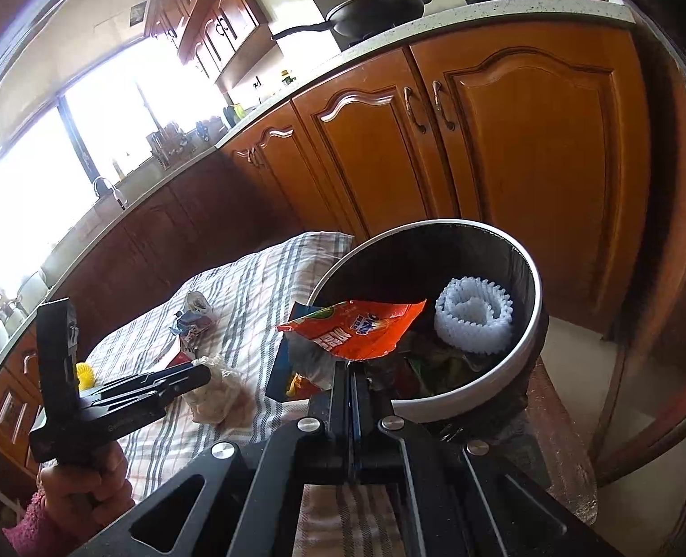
The photo places the white trash bin at (473,393) at a depth of 0.134 meters.
The distance from the camera to the spot at (274,380) comes out to 0.139 meters.
Behind the orange snack wrapper at (361,329), at a greater camera distance, sits the spot at (249,194), by 1.366 meters.
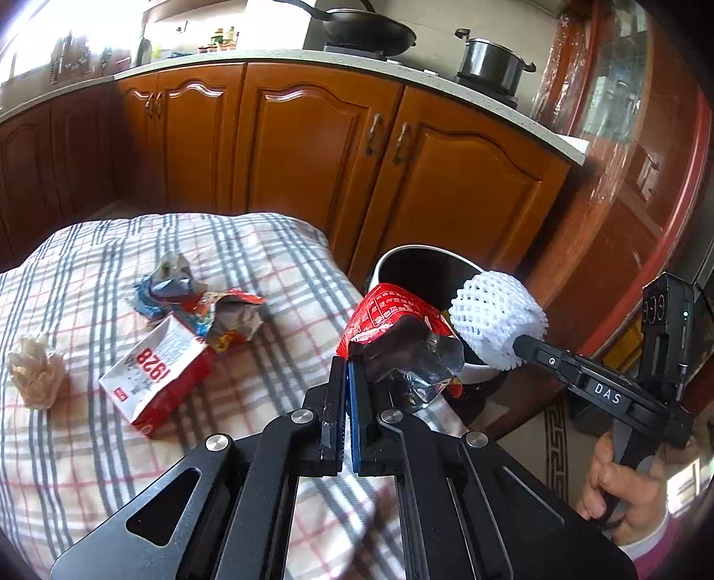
The photo places the trash bin at (415,254) at a depth of 0.371 meters.
The distance from the camera to the crumpled red snack wrapper at (393,326) comes out to 0.119 meters.
Behind the spot at (163,471), at a greater camera distance, sits the spot at (468,248), by 0.559 meters.
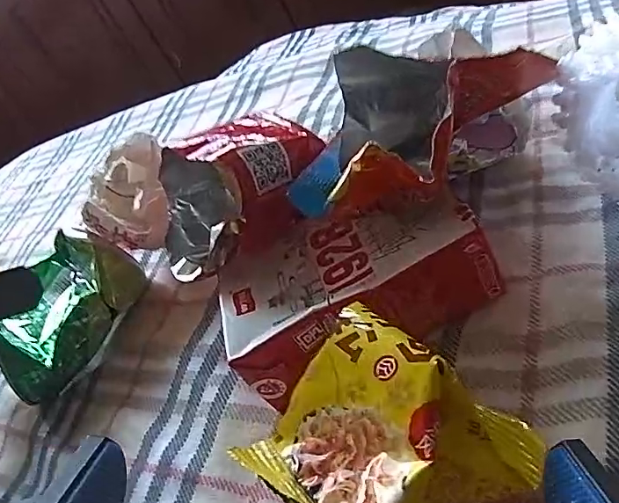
The photo places the green can at (65,320) at a depth of 0.217 meters.
The distance from the camera to the yellow noodle packet at (390,461) comes out to 0.104 meters.
Behind the spot at (225,447), at a greater camera distance, sits the spot at (332,108), by 0.125 meters.
